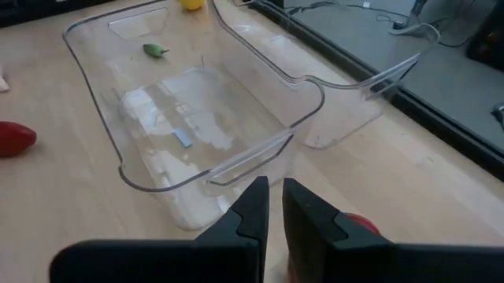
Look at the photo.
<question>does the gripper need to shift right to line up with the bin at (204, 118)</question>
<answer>No.</answer>
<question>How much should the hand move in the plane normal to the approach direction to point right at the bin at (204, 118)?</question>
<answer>Left 7.6 centimetres, then down 3.2 centimetres.</answer>
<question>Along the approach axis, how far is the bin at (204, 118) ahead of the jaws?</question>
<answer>About 23.3 centimetres.</answer>
